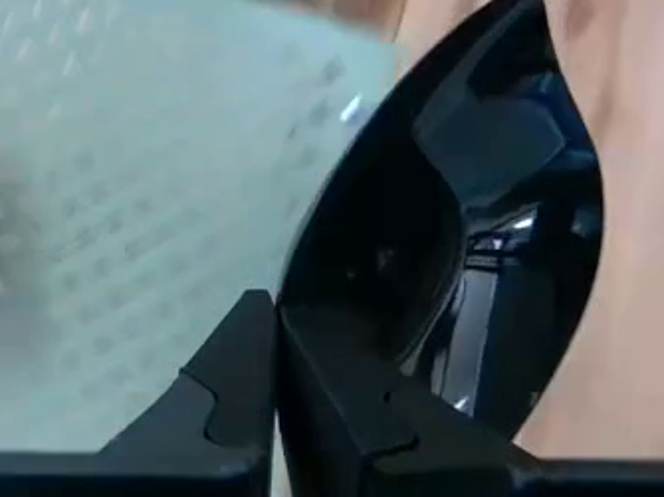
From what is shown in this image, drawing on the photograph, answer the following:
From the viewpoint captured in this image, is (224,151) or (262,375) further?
(224,151)

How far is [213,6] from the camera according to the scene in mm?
217

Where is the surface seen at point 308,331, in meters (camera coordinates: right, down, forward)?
(-0.004, 0.011, 0.090)

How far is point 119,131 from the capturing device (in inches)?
8.10

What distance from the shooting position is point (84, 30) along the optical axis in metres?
0.205

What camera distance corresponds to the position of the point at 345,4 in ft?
1.282

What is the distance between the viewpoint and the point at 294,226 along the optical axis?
0.719 feet

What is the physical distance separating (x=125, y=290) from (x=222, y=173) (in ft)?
0.166

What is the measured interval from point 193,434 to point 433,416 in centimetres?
2.5

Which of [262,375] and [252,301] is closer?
[262,375]

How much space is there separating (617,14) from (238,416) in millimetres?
450

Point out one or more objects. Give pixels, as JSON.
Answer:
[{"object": "glossy black leaf-shaped mini plate", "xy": [460, 250]}]

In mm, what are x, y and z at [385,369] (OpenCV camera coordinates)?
(6, 14, 80)

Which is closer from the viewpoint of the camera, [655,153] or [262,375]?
[262,375]

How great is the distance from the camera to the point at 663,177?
1.435ft

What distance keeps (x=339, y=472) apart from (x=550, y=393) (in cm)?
36.3

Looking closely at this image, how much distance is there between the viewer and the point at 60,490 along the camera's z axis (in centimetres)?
3.3

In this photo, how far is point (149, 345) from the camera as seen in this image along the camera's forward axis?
205 millimetres
